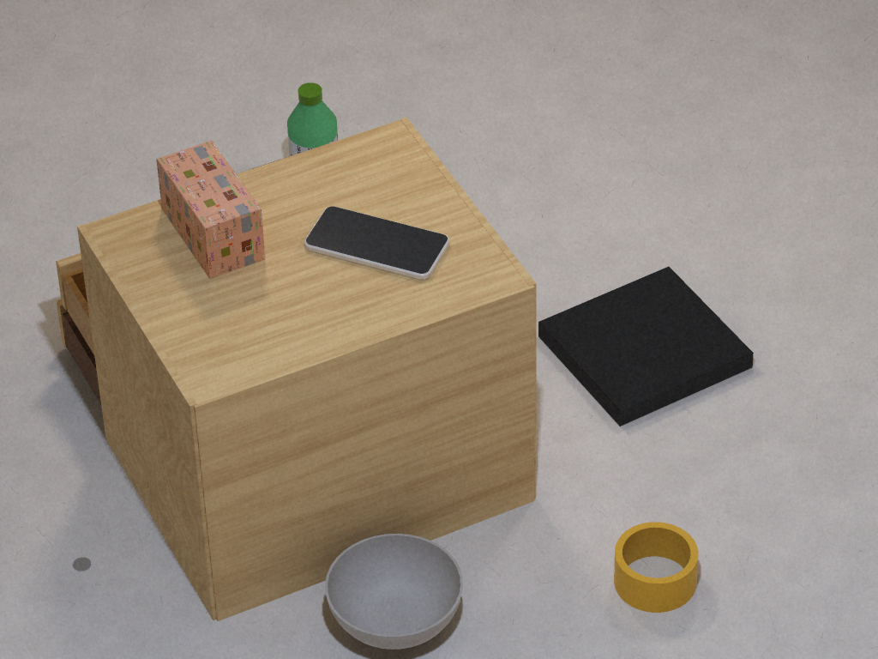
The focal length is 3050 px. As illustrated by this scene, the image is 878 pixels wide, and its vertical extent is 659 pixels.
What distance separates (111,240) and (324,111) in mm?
542

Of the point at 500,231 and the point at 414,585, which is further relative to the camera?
the point at 500,231

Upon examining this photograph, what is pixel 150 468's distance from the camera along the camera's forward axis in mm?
3441

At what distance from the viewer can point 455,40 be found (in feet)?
13.627

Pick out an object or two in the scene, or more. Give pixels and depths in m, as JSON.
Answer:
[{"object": "coin", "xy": [81, 564], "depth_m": 3.465}]

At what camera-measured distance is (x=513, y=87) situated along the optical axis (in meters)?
4.077

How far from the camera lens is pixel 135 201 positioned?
12.875ft

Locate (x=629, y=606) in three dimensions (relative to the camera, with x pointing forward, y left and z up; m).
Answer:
(3.404, -0.213, -0.308)

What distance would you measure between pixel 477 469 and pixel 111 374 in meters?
0.430

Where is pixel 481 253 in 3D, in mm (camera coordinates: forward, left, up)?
(3336, -46, 83)

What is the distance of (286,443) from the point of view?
326.9cm

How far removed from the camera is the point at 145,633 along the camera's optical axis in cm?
339.0

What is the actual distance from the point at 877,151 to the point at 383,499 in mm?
946

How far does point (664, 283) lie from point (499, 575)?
500 millimetres

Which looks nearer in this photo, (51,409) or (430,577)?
(430,577)

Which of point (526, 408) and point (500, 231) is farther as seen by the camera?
point (500, 231)

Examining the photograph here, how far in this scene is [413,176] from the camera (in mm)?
3432

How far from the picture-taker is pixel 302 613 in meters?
3.407
